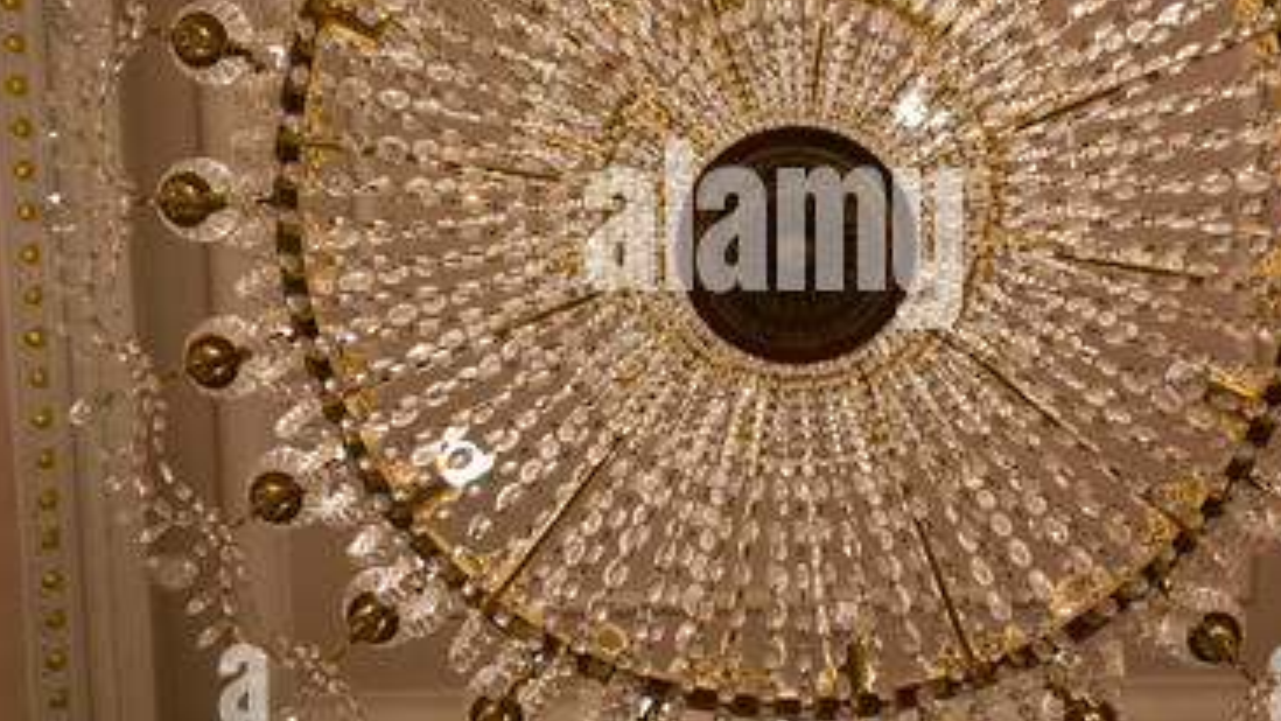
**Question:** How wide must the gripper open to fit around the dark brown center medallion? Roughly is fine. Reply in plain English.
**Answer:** Approximately 0.3 m.

